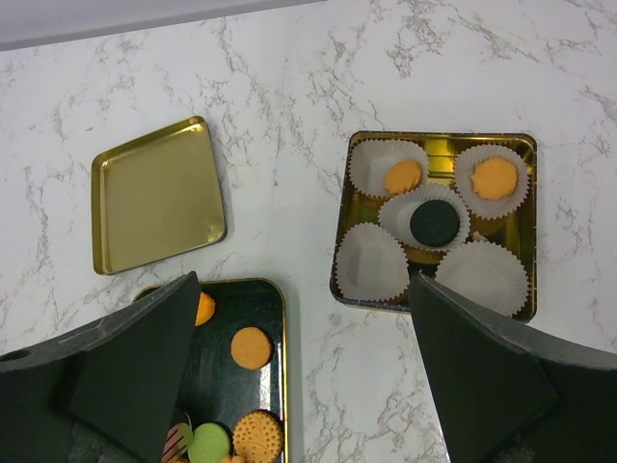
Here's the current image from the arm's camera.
The surface at (x=163, y=367) is at a depth of 113 mm.
Of the surface at (x=201, y=324) and the surface at (x=120, y=443), the one farther from the camera is the surface at (x=201, y=324).
The surface at (x=123, y=255) lies at roughly 467 mm from the camera.
From the camera's viewpoint, the farther of the surface at (x=299, y=181) and the surface at (x=403, y=329) is the surface at (x=299, y=181).
Measured from the camera, the surface at (x=419, y=254) is 360 mm away.
The surface at (x=123, y=255) and the surface at (x=403, y=329) are 344 mm apart.
